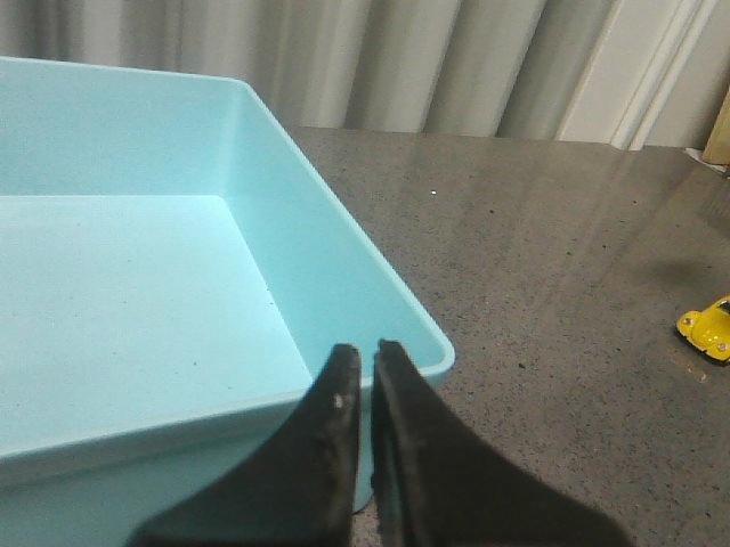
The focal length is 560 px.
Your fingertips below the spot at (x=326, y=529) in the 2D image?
no
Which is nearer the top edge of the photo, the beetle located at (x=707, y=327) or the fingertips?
the beetle located at (x=707, y=327)
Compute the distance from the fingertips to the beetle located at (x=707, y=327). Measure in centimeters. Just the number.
44.7
